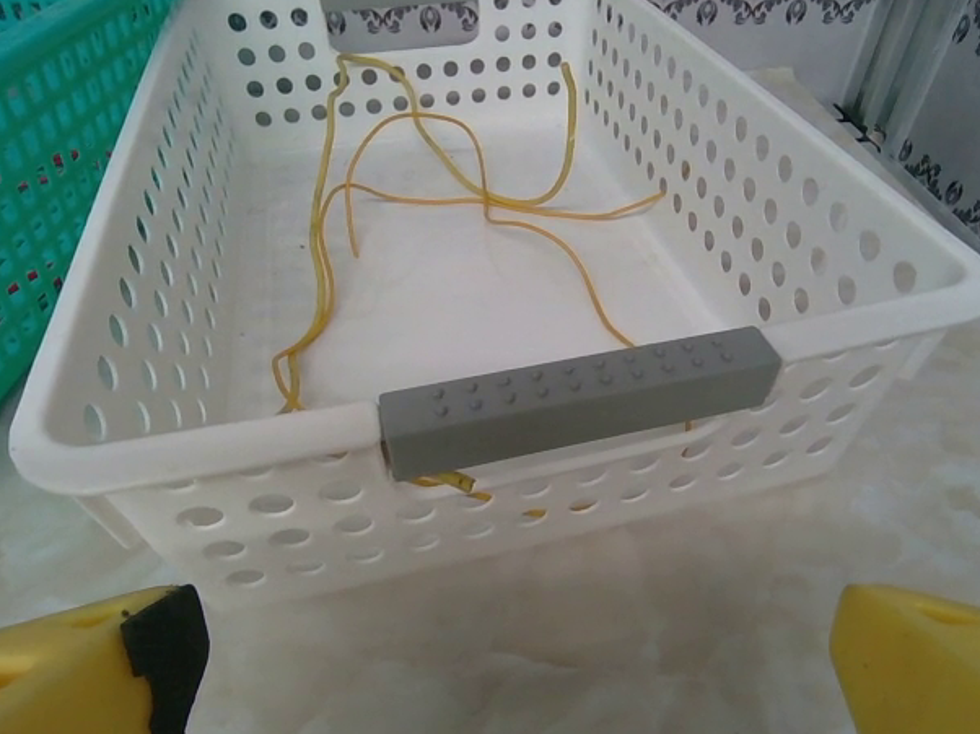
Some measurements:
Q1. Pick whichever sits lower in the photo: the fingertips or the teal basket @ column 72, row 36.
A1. The fingertips are lower in the photo.

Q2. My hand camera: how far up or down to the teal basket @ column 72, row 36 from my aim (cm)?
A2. Go 8.2 cm up.

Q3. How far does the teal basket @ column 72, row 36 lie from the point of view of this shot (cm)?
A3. 20.7 cm.

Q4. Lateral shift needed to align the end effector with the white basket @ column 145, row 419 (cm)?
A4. Should be 9.2 cm to the left.

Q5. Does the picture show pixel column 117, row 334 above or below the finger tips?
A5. Pixel column 117, row 334 appears above the finger tips in the picture.

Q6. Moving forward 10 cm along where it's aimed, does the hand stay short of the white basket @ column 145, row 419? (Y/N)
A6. N.

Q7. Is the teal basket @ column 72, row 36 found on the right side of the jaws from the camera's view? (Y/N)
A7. N.

